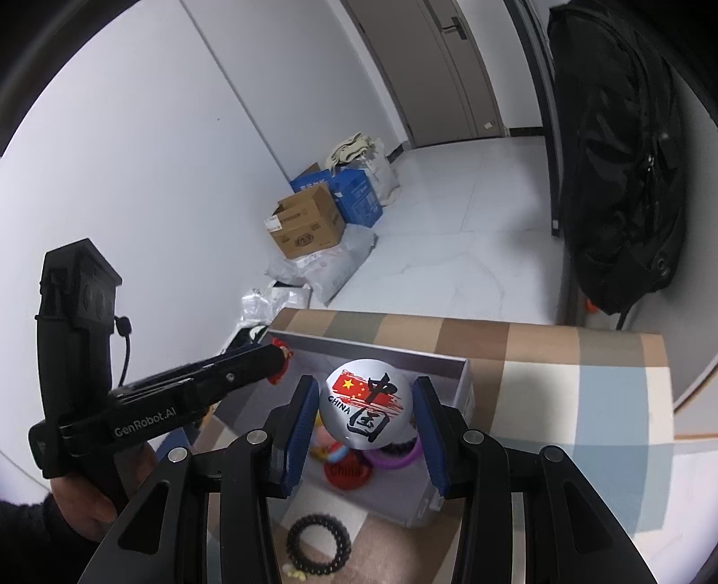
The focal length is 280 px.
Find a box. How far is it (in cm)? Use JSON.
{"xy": [305, 223], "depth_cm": 103.4}
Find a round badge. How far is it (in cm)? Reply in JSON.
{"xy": [365, 402], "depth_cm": 11.3}
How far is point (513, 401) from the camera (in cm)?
17.4
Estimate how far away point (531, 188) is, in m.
1.080
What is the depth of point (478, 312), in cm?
76.5
